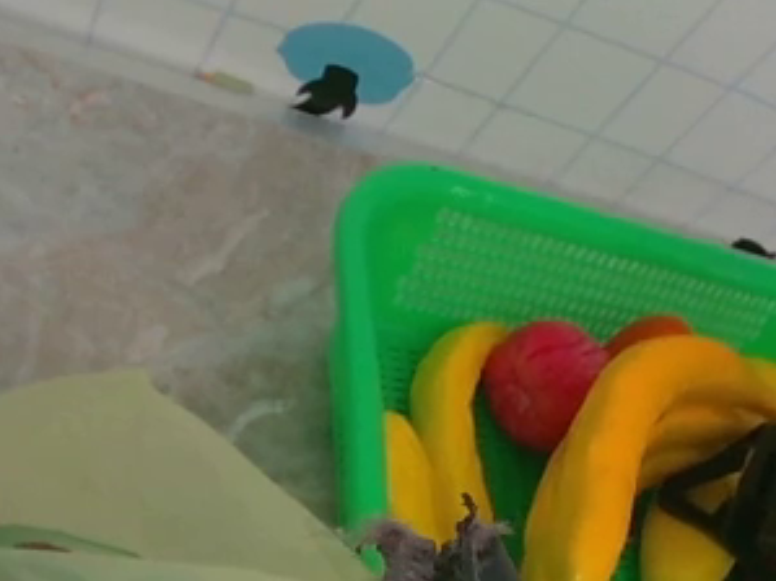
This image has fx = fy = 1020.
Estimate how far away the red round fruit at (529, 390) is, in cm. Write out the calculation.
Actual span ≈ 6.6 cm
Endpoints: (507, 431), (568, 323)
Span in pixels = √((568 − 507)² + (431 − 323)²) = 124 px
Distance = focal length × actual span / span in pixels = 1020 × 6.6 / 124 = 54.3 cm
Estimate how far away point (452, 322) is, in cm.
58.5
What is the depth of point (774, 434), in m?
0.48
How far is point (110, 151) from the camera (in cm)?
55.3
